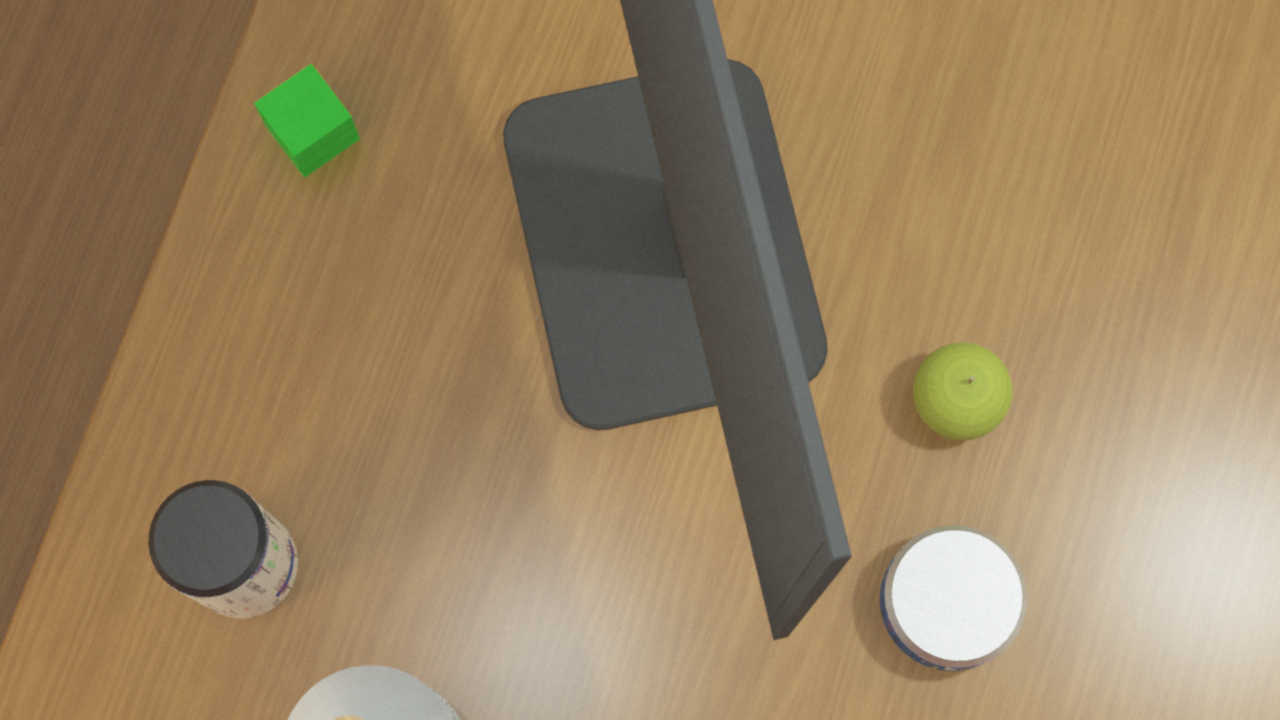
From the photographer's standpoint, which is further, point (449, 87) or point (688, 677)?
point (449, 87)

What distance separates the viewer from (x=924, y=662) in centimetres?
126.1

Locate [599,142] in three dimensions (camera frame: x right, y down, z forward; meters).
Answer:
(-0.026, -0.138, 1.340)

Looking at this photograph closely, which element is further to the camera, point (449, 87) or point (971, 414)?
point (449, 87)

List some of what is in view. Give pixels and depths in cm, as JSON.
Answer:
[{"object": "cube", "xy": [307, 120], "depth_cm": 130.7}]

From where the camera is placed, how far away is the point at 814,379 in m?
1.32

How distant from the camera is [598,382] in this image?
1306 mm

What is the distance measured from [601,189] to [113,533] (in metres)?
0.37

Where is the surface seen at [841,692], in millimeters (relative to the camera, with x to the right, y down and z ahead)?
(122, 201, 1274)

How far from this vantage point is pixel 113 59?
186.9 centimetres

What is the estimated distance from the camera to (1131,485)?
1303mm

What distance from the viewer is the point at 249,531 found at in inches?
46.11

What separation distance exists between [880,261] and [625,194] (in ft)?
0.55

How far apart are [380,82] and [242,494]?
31.7 centimetres

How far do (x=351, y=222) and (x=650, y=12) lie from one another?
0.36 metres

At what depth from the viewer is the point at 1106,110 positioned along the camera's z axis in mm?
1357

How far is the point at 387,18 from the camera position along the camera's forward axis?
4.490 ft

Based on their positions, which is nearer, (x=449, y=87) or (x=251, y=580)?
(x=251, y=580)
